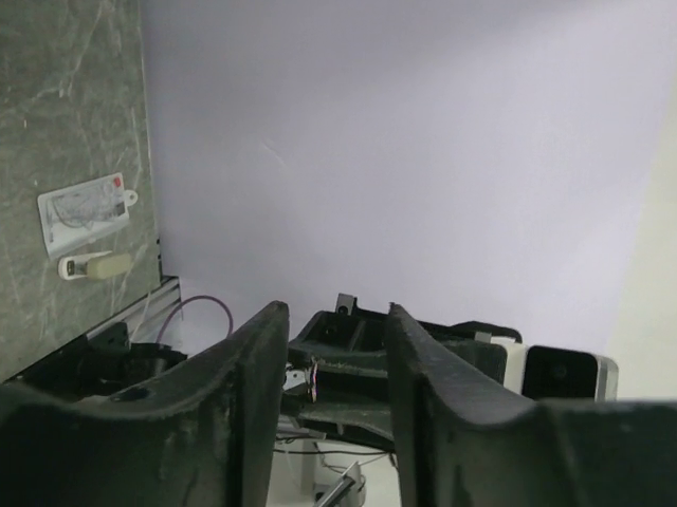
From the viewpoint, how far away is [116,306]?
72.2 cm

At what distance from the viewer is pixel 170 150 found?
84.7 cm

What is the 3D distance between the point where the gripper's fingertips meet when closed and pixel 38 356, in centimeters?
56.4

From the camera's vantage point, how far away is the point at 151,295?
820 millimetres

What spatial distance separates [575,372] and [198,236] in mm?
764

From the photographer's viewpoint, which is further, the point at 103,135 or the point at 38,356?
the point at 103,135

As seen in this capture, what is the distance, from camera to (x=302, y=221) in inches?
33.34

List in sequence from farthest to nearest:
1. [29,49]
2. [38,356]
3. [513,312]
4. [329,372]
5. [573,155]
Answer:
[513,312] → [573,155] → [38,356] → [29,49] → [329,372]

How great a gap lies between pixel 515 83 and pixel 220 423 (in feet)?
2.644

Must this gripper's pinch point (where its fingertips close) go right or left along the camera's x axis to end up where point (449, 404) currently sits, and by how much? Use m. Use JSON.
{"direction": "right", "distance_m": 0.017}

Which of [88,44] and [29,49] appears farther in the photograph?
[88,44]

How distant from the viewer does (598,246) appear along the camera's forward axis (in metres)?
0.799

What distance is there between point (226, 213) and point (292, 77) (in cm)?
27.3

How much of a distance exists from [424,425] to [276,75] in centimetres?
80.4

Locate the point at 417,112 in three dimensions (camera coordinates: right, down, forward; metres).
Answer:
(0.135, -0.241, 0.776)

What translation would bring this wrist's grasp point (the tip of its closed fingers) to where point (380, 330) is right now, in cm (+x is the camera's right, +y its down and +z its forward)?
(2.3, 2.3, 9.8)

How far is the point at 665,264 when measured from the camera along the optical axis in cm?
81.3

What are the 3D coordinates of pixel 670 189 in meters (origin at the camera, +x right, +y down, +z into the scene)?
(0.590, -0.114, 0.783)

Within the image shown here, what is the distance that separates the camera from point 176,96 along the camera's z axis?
822mm

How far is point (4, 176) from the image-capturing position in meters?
0.507

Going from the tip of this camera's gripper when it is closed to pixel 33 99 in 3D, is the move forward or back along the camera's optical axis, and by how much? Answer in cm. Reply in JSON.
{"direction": "forward", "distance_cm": 39.2}

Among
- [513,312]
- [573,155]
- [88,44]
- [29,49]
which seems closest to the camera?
[29,49]

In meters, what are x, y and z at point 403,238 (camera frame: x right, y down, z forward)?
(0.119, -0.028, 0.832)

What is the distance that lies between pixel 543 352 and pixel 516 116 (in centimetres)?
61.8

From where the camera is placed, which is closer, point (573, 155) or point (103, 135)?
point (103, 135)

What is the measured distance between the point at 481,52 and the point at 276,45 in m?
0.343

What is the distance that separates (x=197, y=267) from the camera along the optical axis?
35.42 inches
